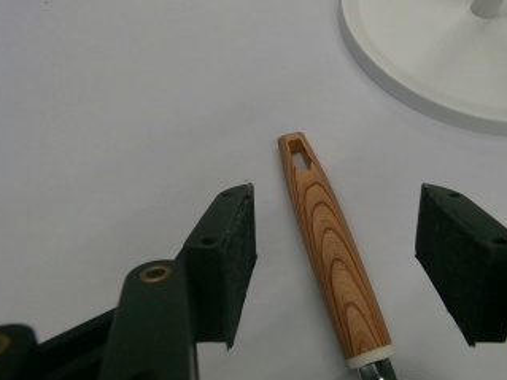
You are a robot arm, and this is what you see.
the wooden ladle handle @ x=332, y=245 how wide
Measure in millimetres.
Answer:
Around 21 millimetres.
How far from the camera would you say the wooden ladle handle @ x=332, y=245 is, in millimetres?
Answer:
Around 154 millimetres.
